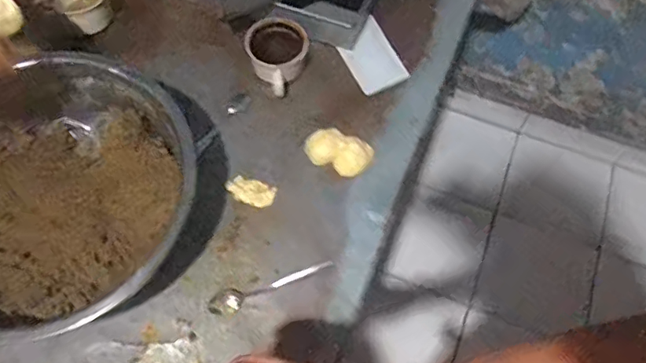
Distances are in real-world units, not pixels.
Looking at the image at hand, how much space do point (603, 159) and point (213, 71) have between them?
51.26 inches

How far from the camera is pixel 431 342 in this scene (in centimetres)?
132.9

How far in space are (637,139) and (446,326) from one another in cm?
77.9

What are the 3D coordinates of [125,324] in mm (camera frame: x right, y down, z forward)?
(-241, 175, 648)

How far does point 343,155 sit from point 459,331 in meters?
0.78

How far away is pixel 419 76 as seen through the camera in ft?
2.77

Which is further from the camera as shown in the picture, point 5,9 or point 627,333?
point 5,9

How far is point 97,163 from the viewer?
71.7cm

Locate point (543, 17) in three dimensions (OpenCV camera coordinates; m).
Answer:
(0.540, -0.402, 1.300)

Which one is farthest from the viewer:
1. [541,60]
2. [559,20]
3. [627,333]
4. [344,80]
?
[541,60]

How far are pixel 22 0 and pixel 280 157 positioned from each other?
1.553ft

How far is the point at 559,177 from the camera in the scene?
1.74 metres

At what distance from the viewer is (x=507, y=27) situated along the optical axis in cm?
138.5

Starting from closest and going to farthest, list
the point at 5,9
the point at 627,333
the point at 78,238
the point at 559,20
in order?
the point at 627,333 < the point at 5,9 < the point at 78,238 < the point at 559,20

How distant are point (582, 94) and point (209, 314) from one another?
125.4 cm

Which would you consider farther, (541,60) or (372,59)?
(541,60)

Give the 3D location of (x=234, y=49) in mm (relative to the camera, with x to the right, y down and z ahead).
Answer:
(-139, -208, 833)

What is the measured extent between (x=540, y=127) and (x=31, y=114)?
4.596 feet

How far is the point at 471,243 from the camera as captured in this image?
1482 millimetres

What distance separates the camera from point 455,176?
185.8 cm

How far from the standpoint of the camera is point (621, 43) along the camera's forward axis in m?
1.28

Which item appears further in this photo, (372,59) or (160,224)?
(372,59)

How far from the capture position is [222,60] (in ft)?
2.72
